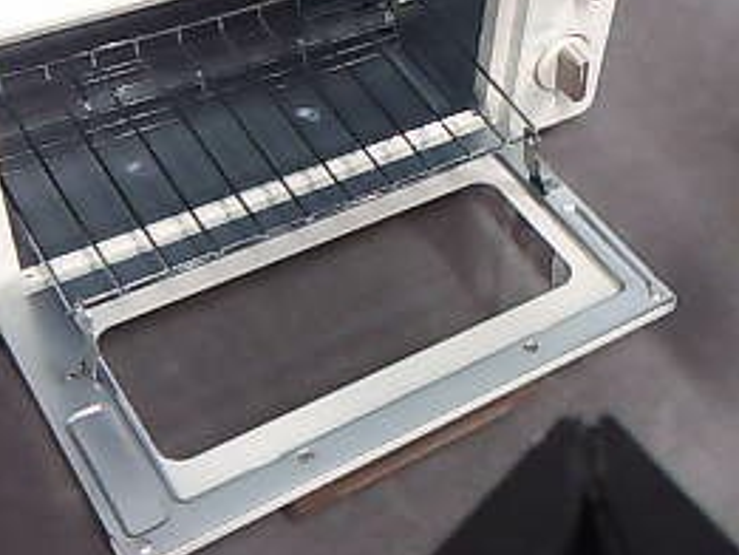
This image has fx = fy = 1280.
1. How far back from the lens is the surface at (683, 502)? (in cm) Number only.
10.4
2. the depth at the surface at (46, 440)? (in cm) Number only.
63.5
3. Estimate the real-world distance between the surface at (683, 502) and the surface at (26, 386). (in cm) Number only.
58.0
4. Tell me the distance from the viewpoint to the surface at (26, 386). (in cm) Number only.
65.3
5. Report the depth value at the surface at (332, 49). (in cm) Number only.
76.3
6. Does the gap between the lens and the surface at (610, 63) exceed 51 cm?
Yes
